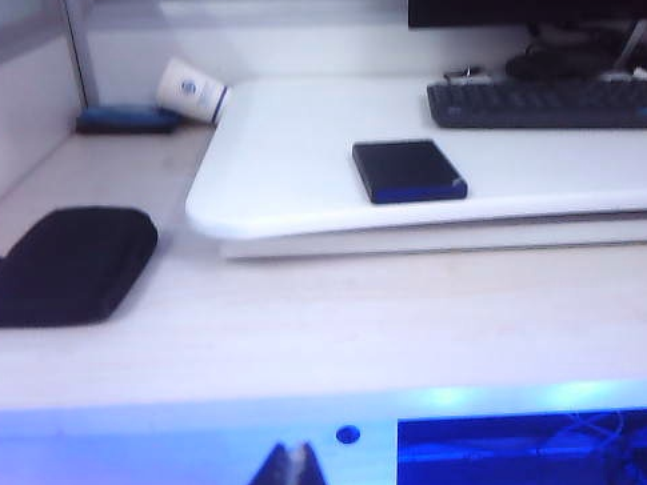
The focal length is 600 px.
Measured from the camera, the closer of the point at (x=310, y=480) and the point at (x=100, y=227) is the point at (x=310, y=480).
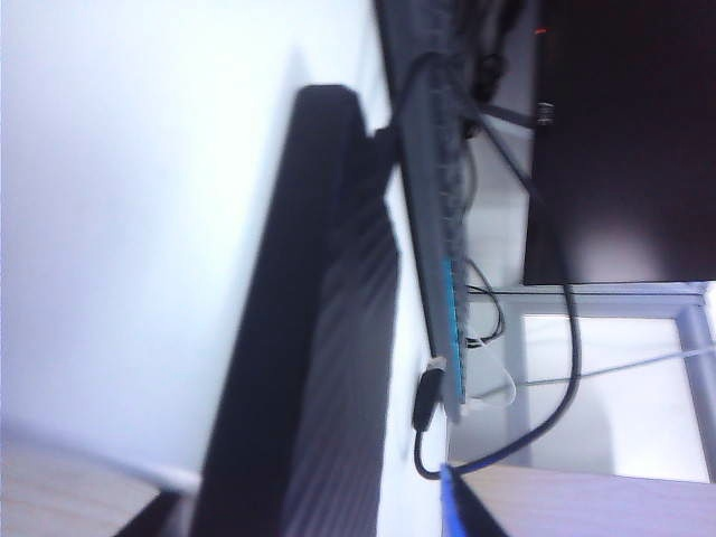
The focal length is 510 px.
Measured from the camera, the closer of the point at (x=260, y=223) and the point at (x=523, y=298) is the point at (x=260, y=223).
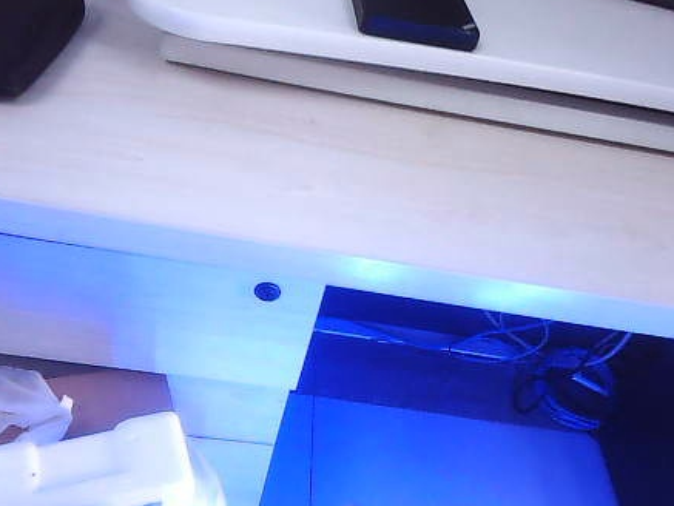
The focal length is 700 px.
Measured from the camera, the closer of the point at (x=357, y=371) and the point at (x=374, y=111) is the point at (x=374, y=111).
